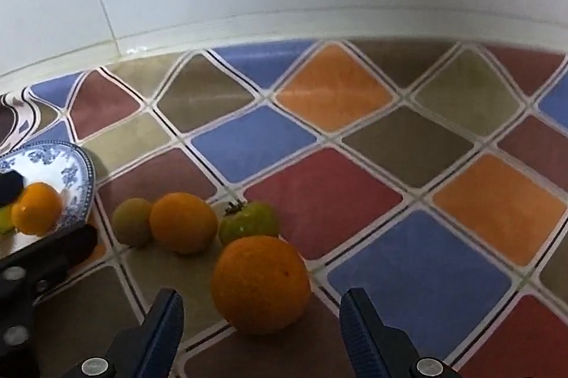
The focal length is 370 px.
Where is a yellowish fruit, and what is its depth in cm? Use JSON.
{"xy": [131, 216], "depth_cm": 19.2}
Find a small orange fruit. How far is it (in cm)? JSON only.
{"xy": [36, 213], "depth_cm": 20.8}
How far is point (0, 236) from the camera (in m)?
0.225
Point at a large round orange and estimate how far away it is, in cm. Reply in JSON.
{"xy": [261, 288], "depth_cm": 13.6}
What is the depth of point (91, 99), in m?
0.328
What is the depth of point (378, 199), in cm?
19.9
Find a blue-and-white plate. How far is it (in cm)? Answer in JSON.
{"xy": [55, 162], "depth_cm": 27.0}
